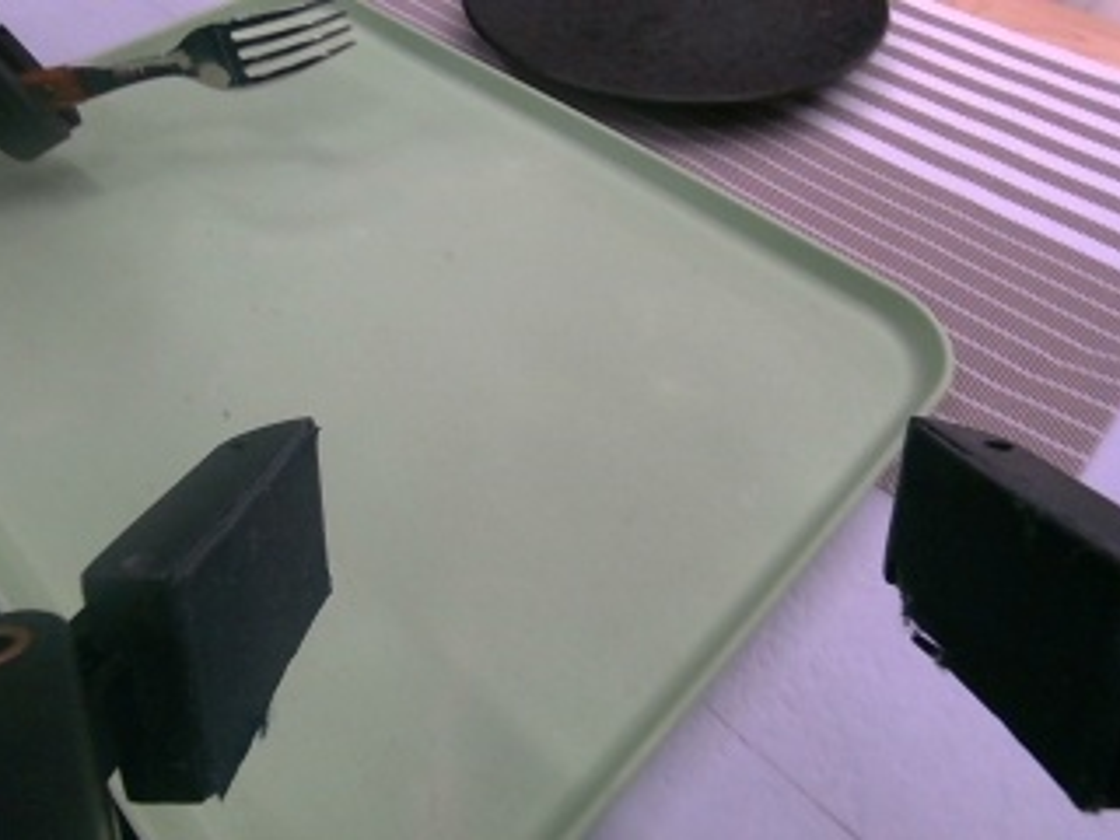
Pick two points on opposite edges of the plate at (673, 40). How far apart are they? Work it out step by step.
Real span ≈ 17.0 cm
Opposite edges: (498, 52), (869, 52)
Apparent span = 869 − 498 = 371 px
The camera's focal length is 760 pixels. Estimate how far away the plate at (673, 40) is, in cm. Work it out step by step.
Depth = focal length × real span / apparent span = 760 × 17.0 / 371 = 34.8 cm
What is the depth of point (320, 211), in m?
0.301
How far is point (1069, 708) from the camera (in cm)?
7.2
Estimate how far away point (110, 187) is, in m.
0.312
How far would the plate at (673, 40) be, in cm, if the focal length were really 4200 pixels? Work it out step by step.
Depth = focal length × real span / apparent span = 4200 × 17.0 / 371 = 192.5 cm
